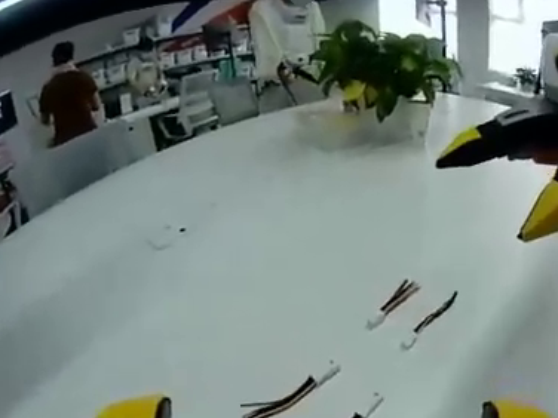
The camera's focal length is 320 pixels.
[request] camera to the spot at pixel (454, 218) distance pls
A) 0.41 metres B) 0.81 metres C) 0.58 metres
[reply] A) 0.41 metres
[request] If I'm looking through this camera, how far away is the white table at pixel (232, 217)?
A) 0.23 metres B) 1.08 metres C) 0.50 metres
[reply] C) 0.50 metres
[request] Depth estimate for the potted plant at pixel (380, 68), please.
A) 0.34 metres B) 0.64 metres
[reply] B) 0.64 metres
[request] Quick one: depth of the spot at pixel (158, 57)?
A) 4.66 metres B) 8.66 metres
[reply] A) 4.66 metres
[request] Range to the spot at pixel (364, 325)?
A) 0.58 metres B) 0.06 metres C) 0.13 metres D) 0.27 metres
[reply] D) 0.27 metres
